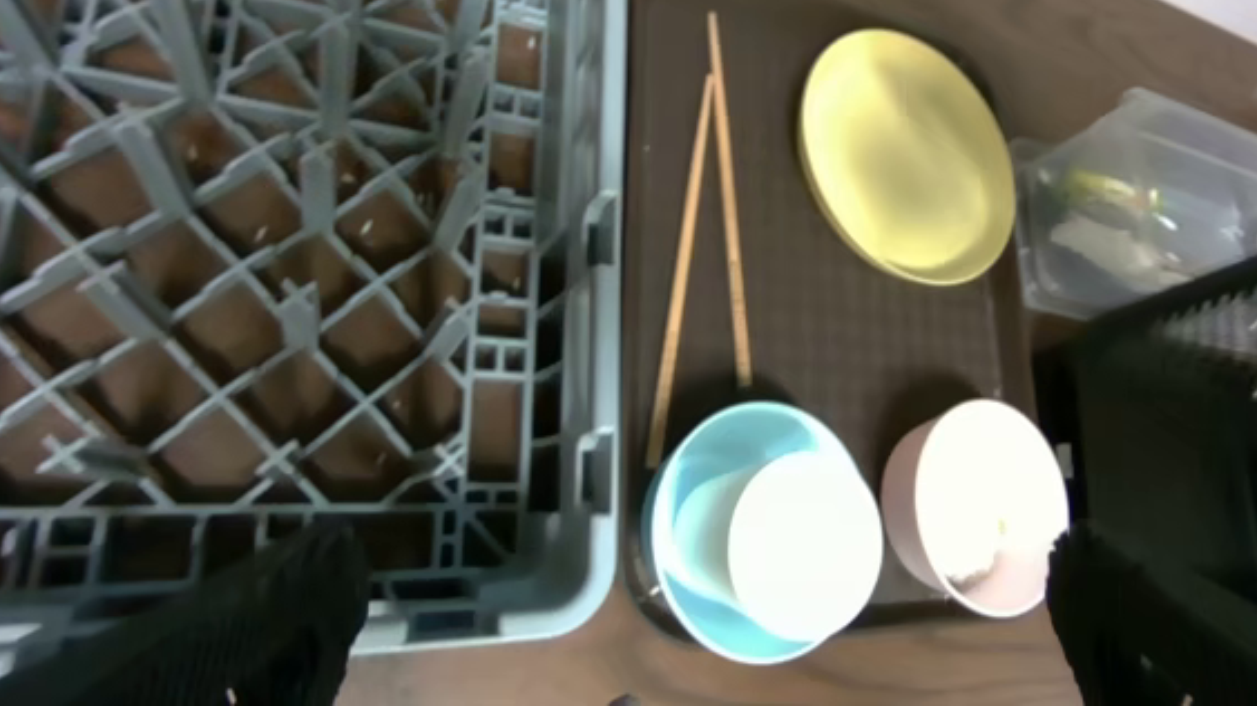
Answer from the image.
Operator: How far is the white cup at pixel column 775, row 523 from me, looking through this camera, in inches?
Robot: About 12.0 inches from the camera.
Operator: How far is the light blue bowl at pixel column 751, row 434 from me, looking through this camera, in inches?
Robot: About 14.1 inches from the camera.
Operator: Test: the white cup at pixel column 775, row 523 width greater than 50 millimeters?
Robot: yes
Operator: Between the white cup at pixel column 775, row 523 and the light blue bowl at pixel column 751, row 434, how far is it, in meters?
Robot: Best guess: 0.059 meters.
